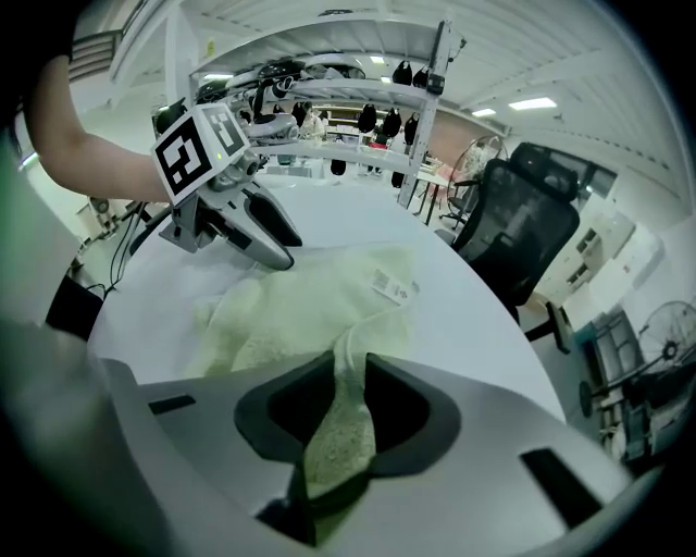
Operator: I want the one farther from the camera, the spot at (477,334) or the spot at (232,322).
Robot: the spot at (477,334)
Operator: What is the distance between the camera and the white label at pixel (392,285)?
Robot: 20.0 cm
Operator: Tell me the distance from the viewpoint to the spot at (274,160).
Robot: 188.5 cm
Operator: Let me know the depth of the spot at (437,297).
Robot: 19.9 cm
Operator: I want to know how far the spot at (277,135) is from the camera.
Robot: 90.9 cm
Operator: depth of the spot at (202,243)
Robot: 15.7 cm
